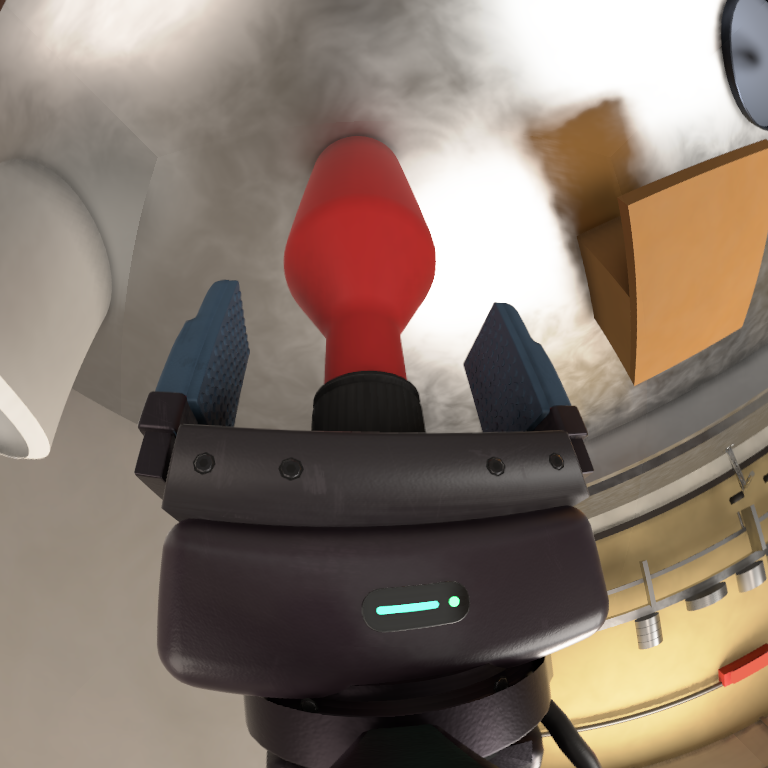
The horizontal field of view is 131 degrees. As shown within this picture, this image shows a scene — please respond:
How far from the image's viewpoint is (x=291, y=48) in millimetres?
142

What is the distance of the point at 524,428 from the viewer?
0.101 metres

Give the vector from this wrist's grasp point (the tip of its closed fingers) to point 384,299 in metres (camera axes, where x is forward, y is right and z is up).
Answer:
(-0.018, 0.007, 0.006)

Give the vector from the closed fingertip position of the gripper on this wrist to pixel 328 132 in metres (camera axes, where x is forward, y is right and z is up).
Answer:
(0.071, -0.035, 0.166)

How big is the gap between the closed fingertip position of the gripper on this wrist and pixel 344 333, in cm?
2.9

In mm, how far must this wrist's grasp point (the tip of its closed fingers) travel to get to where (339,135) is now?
183

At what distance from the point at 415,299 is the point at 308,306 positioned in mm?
41

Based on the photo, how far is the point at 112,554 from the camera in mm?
427

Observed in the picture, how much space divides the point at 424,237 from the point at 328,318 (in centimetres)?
5.3

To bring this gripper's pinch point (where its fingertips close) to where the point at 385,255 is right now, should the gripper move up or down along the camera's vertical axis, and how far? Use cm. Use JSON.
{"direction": "up", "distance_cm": 2.3}

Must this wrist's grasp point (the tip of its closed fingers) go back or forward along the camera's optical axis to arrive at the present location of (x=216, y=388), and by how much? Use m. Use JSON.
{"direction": "back", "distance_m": 0.040}

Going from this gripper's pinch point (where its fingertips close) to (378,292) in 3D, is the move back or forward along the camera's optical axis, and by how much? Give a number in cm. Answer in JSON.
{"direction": "back", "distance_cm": 1.9}

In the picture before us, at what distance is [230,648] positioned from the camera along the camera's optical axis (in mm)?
38

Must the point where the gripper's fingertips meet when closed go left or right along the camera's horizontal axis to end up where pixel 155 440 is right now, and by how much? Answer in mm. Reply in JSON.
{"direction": "left", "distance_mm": 46}

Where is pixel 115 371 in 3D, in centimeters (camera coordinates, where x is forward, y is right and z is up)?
(38.1, -39.4, 1.8)

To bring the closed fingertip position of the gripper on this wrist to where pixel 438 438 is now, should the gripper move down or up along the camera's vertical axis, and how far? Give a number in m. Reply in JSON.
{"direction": "down", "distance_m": 0.035}

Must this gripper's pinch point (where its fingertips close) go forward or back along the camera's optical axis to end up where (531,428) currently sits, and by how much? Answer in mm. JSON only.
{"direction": "back", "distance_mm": 30}

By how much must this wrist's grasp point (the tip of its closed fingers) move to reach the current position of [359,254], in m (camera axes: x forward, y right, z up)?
(-0.018, -0.001, 0.022)

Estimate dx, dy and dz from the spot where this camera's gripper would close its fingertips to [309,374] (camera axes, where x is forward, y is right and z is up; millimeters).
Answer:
(297, -89, -11)

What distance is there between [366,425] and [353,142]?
0.205m
